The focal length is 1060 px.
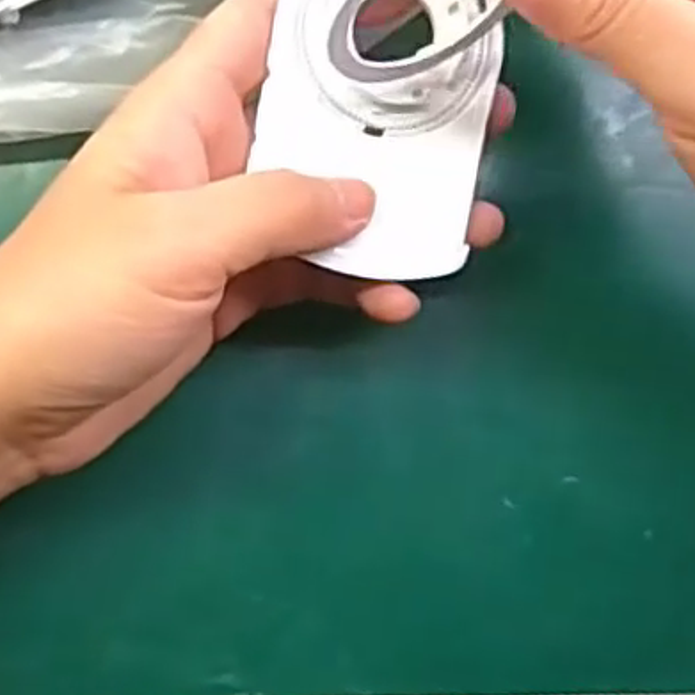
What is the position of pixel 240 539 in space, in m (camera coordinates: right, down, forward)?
(-0.030, 0.054, 0.295)

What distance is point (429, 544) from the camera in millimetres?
306

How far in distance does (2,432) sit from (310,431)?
0.102 metres

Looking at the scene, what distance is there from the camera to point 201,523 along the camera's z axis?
292mm

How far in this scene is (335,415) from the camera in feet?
1.005

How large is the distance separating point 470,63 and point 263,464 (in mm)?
122

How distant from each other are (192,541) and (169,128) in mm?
117

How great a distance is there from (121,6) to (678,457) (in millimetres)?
206

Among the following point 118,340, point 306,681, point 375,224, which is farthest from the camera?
point 306,681

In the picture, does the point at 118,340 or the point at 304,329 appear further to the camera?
the point at 304,329

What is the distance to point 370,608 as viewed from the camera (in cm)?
30.2

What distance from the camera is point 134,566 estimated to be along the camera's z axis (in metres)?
0.287

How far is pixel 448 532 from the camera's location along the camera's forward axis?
307mm

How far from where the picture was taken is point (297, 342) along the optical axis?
1.003 ft

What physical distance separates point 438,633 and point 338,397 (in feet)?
0.241

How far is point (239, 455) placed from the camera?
0.972 ft

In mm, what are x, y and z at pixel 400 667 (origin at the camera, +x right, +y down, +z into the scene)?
(15, 91, 303)

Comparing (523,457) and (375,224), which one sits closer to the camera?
(375,224)

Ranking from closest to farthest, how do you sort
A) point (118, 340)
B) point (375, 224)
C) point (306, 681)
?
point (118, 340) → point (375, 224) → point (306, 681)

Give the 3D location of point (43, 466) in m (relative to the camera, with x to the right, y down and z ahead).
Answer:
(-0.071, 0.028, 0.243)

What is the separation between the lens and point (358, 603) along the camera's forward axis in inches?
11.86

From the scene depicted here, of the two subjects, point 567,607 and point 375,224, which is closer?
point 375,224
